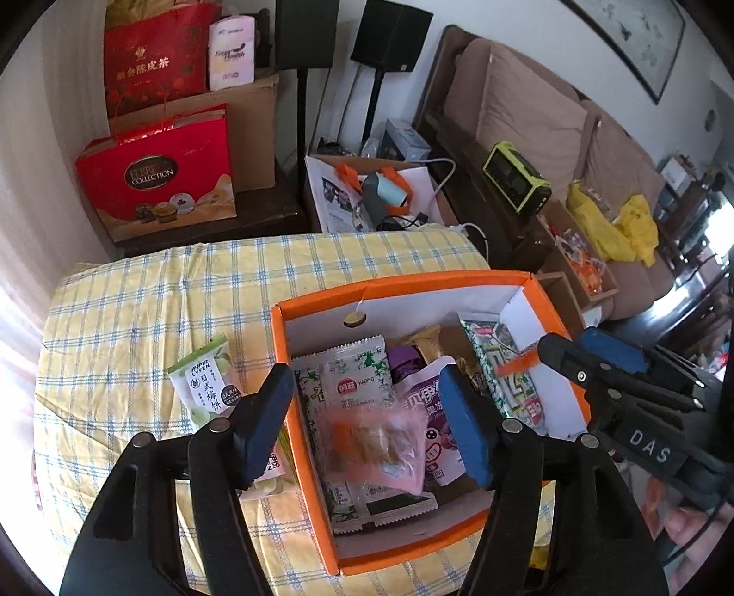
[request] The point at x=326, y=458 — depth? Report lengths in centimetres.
[reply] 18.4
[request] Judging by depth only, is the point at x=559, y=296 nearer to the viewer than the point at x=498, y=334? Return a boolean.
[reply] false
[request] distance from camera to the point at x=588, y=301? Report lengths in centimetres.
[reply] 52.5
